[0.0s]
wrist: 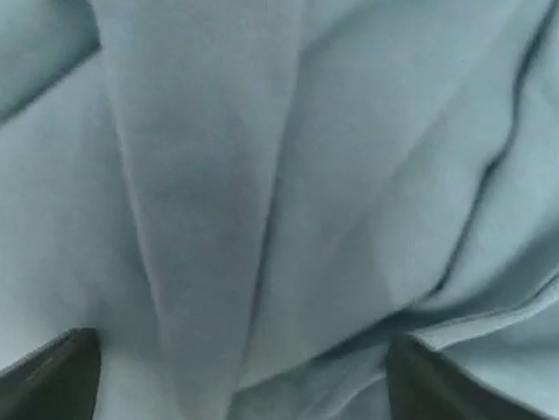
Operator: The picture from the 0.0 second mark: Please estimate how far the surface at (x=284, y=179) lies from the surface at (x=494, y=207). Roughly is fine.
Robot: I'd say 2 inches.
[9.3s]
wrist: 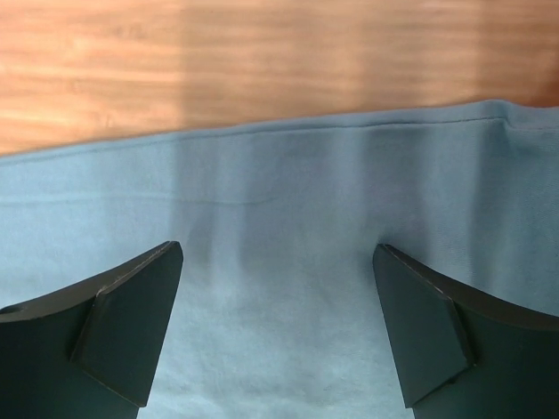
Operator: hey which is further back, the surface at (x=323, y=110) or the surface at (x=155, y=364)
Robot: I'd go with the surface at (x=323, y=110).
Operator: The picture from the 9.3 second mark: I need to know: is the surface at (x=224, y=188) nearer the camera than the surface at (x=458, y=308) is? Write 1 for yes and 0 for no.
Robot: 0
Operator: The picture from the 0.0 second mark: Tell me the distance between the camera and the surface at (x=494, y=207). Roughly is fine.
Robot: Its depth is about 6 inches.
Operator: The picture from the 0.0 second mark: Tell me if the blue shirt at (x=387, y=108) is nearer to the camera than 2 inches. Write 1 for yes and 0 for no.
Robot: 0
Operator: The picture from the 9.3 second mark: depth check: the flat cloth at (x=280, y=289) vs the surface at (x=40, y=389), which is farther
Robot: I'd go with the flat cloth at (x=280, y=289).
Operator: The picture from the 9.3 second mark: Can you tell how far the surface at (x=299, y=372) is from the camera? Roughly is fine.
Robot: About 7 inches from the camera.
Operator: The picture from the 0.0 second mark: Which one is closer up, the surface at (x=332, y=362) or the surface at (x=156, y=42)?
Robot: The surface at (x=156, y=42) is nearer.
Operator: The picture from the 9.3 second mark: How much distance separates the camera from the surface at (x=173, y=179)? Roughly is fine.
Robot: The surface at (x=173, y=179) sits about 6 inches away.
